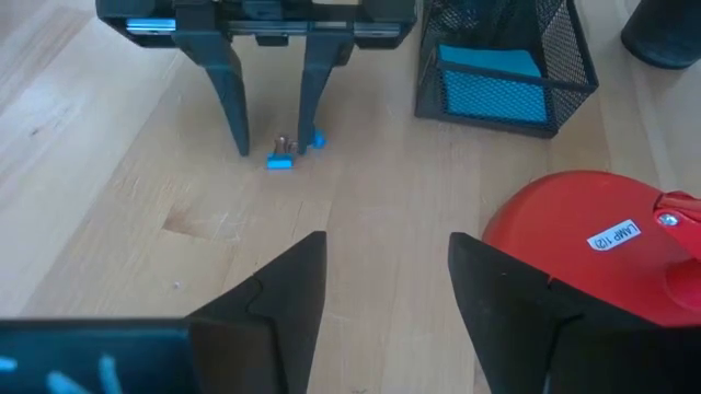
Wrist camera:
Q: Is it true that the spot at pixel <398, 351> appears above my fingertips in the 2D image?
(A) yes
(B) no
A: (B)
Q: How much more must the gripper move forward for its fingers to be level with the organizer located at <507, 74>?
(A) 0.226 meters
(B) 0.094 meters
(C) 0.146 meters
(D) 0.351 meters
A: (C)
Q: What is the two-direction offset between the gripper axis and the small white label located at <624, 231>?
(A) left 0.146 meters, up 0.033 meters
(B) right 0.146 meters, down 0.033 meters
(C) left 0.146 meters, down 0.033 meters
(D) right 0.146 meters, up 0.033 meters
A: (B)
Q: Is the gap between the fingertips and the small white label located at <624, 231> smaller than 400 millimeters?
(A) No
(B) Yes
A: (B)
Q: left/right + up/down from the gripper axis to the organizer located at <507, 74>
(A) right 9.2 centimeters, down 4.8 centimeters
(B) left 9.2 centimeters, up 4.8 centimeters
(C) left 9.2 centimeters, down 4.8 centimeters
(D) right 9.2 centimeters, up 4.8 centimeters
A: (D)
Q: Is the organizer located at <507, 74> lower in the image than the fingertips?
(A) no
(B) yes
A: (A)
